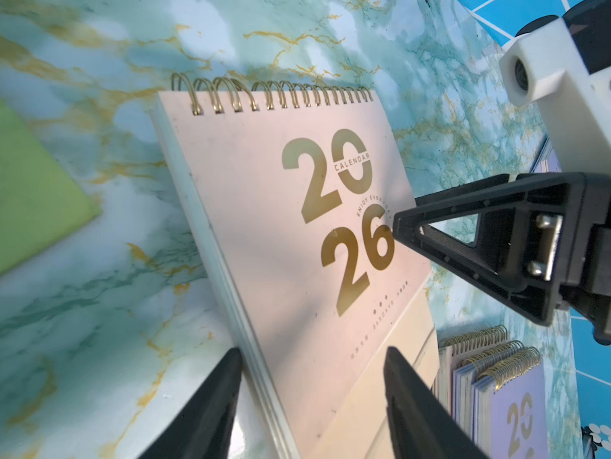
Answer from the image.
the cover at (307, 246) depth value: 122 mm
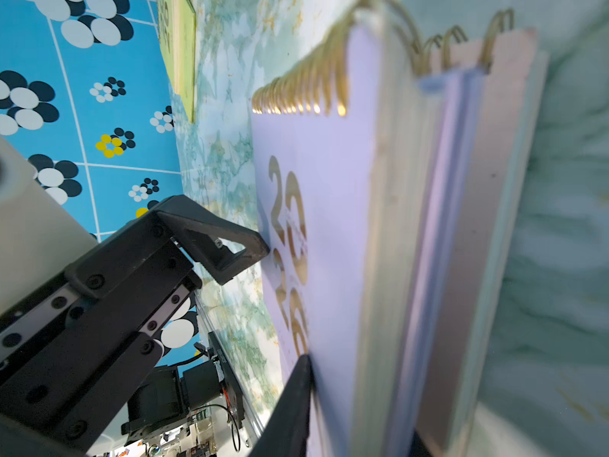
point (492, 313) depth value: 74 mm
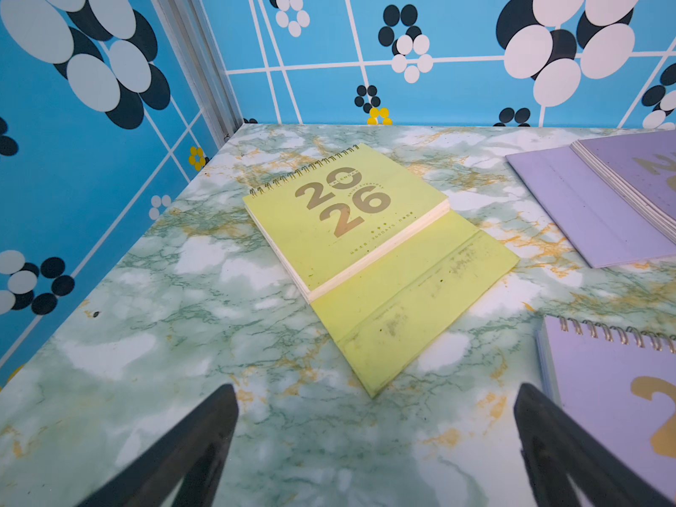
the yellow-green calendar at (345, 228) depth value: 256 mm
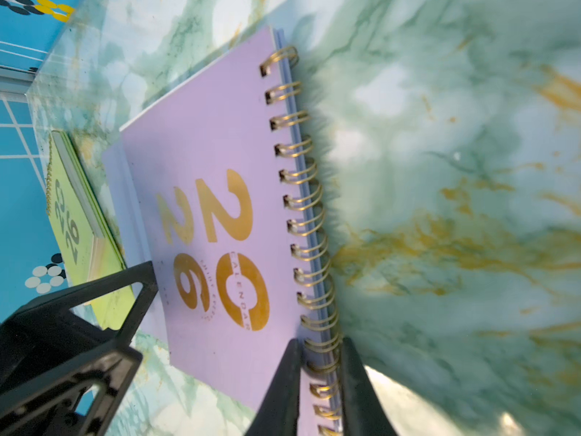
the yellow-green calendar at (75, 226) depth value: 299 mm
